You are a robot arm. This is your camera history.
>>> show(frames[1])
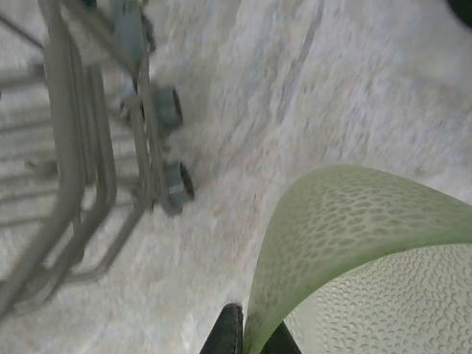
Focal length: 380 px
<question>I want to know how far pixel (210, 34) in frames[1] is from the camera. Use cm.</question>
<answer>25 centimetres</answer>
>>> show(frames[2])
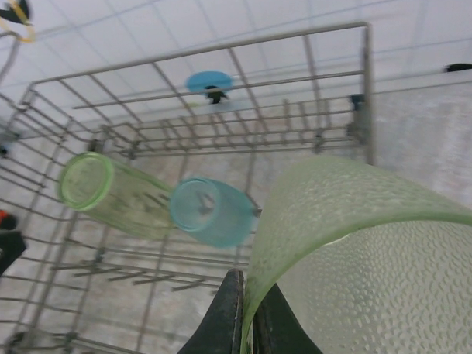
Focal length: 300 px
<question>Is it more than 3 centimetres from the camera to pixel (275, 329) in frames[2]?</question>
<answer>yep</answer>
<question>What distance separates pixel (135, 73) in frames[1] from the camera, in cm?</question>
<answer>17 centimetres</answer>
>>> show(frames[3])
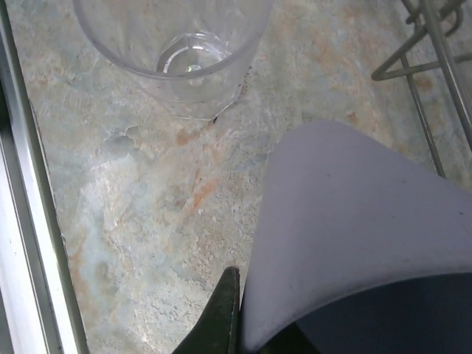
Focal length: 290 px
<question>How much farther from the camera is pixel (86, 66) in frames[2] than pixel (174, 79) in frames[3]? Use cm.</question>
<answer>42 centimetres</answer>
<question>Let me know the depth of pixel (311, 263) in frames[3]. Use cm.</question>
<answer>7 centimetres</answer>
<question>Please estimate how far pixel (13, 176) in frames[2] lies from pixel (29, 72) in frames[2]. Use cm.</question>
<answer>25 centimetres</answer>
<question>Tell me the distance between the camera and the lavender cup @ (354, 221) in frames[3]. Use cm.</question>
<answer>7 centimetres</answer>
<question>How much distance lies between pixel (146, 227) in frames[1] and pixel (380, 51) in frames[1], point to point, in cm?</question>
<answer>19 centimetres</answer>
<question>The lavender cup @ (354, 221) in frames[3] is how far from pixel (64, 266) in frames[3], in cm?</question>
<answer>20 centimetres</answer>
